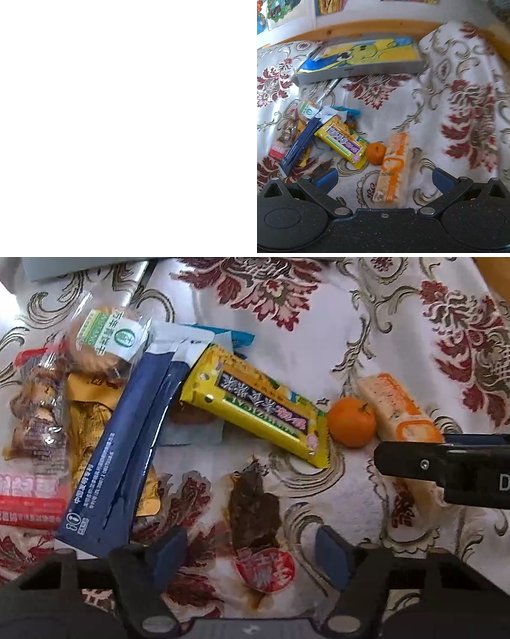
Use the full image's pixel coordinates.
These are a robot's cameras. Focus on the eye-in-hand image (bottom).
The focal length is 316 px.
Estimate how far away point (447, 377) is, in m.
0.238
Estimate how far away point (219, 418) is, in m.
0.213
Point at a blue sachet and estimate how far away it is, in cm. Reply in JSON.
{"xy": [121, 458], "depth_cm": 16.6}
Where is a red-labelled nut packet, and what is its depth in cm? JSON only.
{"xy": [33, 458], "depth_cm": 15.8}
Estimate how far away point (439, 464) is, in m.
0.113
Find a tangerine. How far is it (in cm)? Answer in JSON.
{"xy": [351, 421], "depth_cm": 20.9}
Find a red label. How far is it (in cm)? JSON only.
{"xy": [266, 570], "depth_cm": 14.2}
